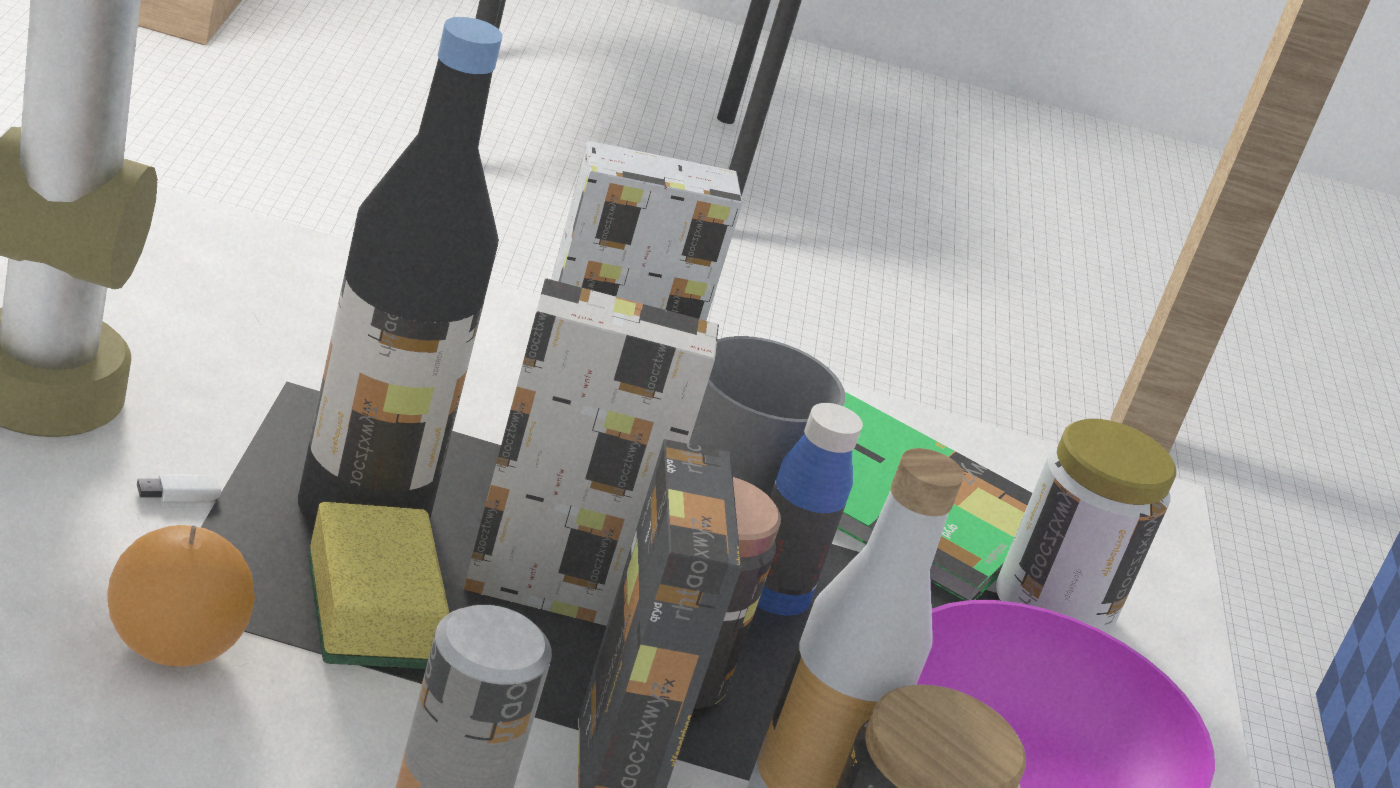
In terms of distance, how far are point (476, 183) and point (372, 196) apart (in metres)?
0.057

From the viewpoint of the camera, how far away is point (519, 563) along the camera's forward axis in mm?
1247

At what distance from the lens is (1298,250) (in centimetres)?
364.3

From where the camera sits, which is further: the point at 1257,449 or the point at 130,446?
the point at 1257,449

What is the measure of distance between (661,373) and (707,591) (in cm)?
17.9

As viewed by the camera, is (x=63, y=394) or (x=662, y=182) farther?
(x=662, y=182)

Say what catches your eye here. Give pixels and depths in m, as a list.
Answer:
- bottle (810, 506): 1.279 m

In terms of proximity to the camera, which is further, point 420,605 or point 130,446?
point 130,446

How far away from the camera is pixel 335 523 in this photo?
47.87 inches

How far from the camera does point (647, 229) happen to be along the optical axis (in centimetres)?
136.0

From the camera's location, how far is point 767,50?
3010 mm

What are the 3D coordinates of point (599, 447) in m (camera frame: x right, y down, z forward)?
(-0.053, 0.028, 1.206)

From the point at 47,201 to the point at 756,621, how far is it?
0.455 metres

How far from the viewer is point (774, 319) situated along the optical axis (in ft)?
9.805

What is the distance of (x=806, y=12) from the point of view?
3.818 metres

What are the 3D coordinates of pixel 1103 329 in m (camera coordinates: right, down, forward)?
(0.570, -0.091, 3.219)

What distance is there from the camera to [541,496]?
4.016 ft

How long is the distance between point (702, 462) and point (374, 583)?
0.666ft
